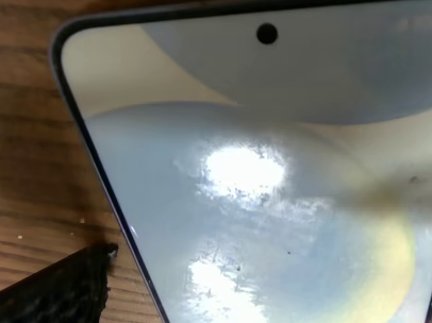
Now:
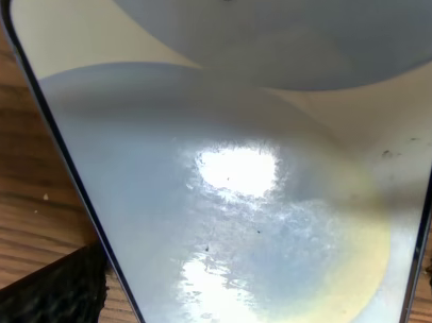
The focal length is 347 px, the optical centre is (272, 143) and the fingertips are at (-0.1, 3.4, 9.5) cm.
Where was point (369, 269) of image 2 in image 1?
[394, 285]
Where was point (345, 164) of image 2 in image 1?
[373, 188]
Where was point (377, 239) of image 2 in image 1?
[402, 259]
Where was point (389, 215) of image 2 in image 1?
[413, 232]
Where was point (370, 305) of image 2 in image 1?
[395, 318]
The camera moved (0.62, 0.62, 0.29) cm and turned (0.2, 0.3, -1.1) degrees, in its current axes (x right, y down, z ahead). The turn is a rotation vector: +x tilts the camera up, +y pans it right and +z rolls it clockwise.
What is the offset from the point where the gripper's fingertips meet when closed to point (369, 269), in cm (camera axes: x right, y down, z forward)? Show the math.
Same point in image 1: (394, 285)
Lens distortion: small
Without the rotation = (394, 285) rotated by (-0.2, -0.3, 1.1) degrees = (389, 288)
Shift in x = 389 - 369 = 20 px
Pixels from centre = 389 - 272 = 117 px
Depth = (focal length × move right - pixels from centre × move ahead) / shift = (347 × 0.62 - 117 × 0.29) / 20 = (215.14 - 33.93) / 20 = 181.21 / 20 = 9.1 cm
Right of the camera = (x - centre x) × depth / focal length = (369 - 272) × 9.1 / 347 = 2.5 cm
Down from the camera = (y - centre y) × depth / focal length = (269 - 143) × 9.1 / 347 = 3.3 cm
Offset = (right, down, depth) - fingertips = (2.5, 3.3, 9.1) - (-0.1, 3.4, 9.5) = (2.6, -0.1, -0.4) cm
Between the fingers? maybe
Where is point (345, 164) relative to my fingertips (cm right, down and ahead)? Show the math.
Same point in image 1: (373, 188)
Lens distortion: small
Without the rotation = (373, 188) rotated by (-0.2, -0.3, 1.1) degrees = (370, 191)
Shift in y = 191 - 164 = 27 px
Pixels from centre = 191 - 143 = 48 px
Depth = (focal length × move down - pixels from centre × move ahead) / shift = (347 × 0.62 - 48 × 0.29) / 27 = (215.14 - 13.92) / 27 = 201.22 / 27 = 7.5 cm
Right of the camera = (x - centre x) × depth / focal length = (345 - 272) × 7.5 / 347 = 1.6 cm
Down from the camera = (y - centre y) × depth / focal length = (164 - 143) × 7.5 / 347 = 0.5 cm
Offset = (right, down, depth) - fingertips = (1.6, 0.5, 7.5) - (-0.1, 3.4, 9.5) = (1.7, -2.9, -2.0) cm
Between the fingers? no
